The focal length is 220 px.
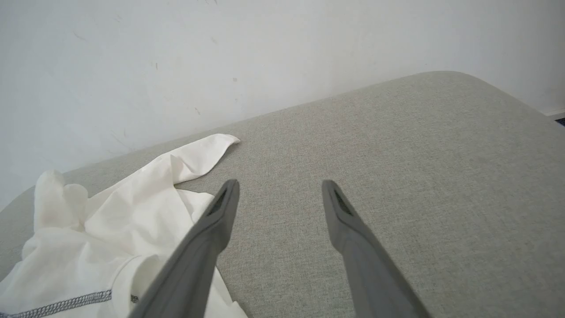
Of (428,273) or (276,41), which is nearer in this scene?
(428,273)

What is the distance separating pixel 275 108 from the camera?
1.839ft

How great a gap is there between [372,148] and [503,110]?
189mm

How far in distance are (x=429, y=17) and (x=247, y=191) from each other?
51.0 cm

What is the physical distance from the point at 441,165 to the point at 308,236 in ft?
0.535

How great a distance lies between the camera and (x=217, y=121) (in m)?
0.578

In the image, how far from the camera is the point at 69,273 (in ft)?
0.618

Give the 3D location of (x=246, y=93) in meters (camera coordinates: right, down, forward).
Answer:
(-0.084, -0.158, 0.532)

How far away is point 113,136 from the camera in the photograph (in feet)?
1.957

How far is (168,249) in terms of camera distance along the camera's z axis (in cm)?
22.2

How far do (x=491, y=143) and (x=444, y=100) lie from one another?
10.6cm

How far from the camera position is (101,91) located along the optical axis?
0.508 metres

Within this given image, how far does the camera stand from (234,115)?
22.38 inches

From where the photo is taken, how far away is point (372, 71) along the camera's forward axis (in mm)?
509

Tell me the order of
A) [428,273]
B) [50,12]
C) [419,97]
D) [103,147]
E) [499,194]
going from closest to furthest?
[428,273], [499,194], [419,97], [50,12], [103,147]

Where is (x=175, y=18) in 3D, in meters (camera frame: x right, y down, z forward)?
(-0.208, -0.275, 0.419)

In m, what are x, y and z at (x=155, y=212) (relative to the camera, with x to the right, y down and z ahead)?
(-0.150, 0.065, 0.258)

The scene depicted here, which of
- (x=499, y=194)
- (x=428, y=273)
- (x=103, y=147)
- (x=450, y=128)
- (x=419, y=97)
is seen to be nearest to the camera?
(x=428, y=273)

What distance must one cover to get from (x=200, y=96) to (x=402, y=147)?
45.9 cm

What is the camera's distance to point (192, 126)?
587 millimetres

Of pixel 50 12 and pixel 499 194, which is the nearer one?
pixel 499 194

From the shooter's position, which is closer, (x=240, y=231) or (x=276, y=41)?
(x=240, y=231)
